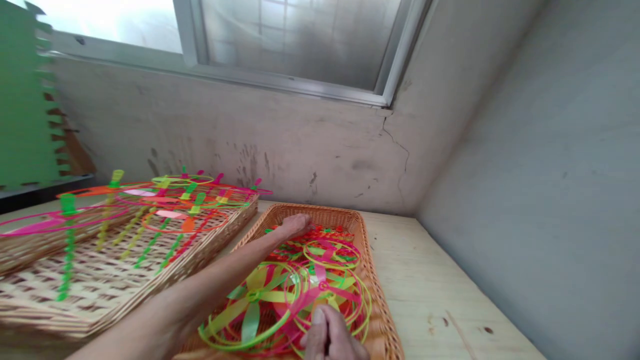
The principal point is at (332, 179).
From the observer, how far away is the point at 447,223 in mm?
587

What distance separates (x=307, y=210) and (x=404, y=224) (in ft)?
1.42

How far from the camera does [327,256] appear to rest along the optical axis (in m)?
0.34

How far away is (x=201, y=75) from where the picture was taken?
1.496 feet

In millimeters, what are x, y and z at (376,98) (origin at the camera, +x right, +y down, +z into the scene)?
(153, -377, 546)

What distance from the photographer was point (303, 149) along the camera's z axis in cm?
57.6

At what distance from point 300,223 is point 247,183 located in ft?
1.29

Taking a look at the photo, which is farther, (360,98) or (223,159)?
(223,159)

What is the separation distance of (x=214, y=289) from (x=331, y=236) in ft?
1.04

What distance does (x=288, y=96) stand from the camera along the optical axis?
47.7 centimetres

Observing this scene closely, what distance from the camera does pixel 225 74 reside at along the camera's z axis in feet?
1.53

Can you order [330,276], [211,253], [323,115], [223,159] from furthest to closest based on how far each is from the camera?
[223,159]
[323,115]
[211,253]
[330,276]

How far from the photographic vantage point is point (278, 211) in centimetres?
51.1

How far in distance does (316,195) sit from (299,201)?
86mm

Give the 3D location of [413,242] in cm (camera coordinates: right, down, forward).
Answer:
(27.8, 28.9, 53.8)

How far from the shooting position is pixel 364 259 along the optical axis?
34.7cm

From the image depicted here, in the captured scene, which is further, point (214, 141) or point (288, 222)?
point (214, 141)

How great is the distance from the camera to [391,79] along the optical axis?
526 millimetres

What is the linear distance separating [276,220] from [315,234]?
15.5 cm

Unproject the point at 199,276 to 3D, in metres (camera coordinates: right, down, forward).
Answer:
(-0.151, 0.146, 0.177)

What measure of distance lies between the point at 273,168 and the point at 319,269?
473 mm

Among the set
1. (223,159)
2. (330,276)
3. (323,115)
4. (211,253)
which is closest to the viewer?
(330,276)
